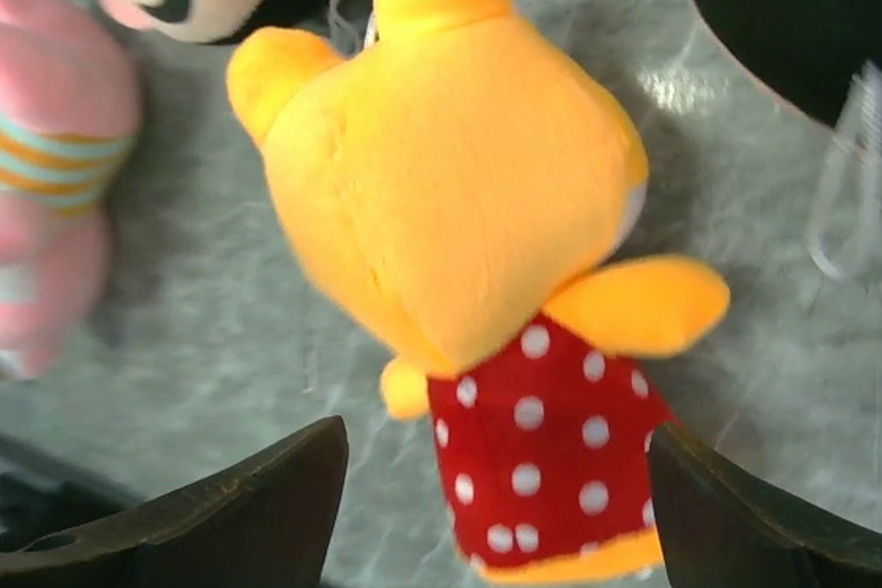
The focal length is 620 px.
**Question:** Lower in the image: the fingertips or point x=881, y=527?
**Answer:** point x=881, y=527

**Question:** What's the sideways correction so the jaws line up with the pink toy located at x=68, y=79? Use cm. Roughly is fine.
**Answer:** left: 18 centimetres

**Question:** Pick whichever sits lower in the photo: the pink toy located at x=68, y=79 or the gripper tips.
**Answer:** the gripper tips

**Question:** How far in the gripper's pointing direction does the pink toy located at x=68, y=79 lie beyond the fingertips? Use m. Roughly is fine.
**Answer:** 0.17 metres

